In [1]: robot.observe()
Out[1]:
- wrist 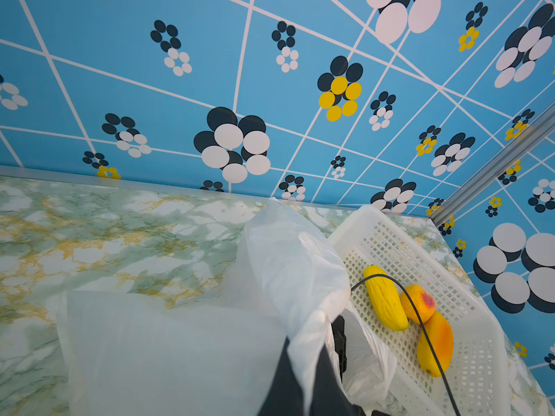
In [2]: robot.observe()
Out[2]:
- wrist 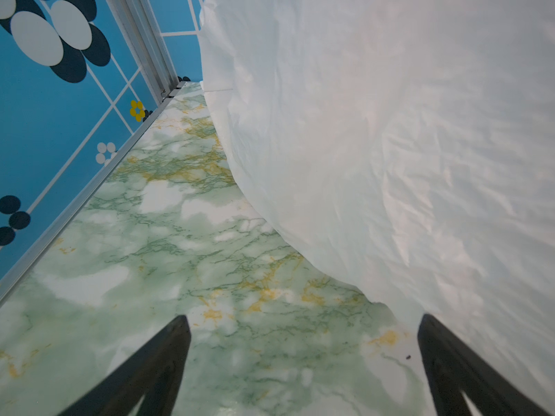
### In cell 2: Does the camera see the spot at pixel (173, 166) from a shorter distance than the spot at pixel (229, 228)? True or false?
False

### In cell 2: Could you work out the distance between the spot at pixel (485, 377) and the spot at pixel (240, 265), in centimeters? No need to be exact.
16

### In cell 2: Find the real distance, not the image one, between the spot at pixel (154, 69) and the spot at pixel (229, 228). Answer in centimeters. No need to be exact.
35

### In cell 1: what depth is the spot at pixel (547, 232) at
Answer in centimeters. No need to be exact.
53

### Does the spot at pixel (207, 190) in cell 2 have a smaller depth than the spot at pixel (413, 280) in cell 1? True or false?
True

